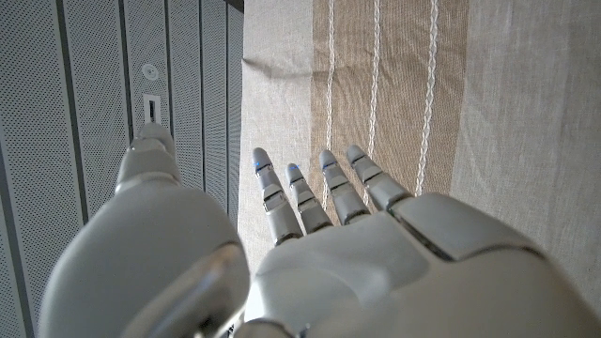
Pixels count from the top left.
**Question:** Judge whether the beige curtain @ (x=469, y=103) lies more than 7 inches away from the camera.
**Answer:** yep

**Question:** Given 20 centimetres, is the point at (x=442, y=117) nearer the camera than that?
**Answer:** nope

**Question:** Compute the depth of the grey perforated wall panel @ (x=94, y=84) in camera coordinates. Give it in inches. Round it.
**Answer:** 36 inches

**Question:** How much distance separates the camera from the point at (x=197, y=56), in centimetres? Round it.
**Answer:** 125 centimetres

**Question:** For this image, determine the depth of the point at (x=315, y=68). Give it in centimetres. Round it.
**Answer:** 55 centimetres

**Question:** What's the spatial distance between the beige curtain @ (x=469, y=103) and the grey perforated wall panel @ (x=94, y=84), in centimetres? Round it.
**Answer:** 133 centimetres

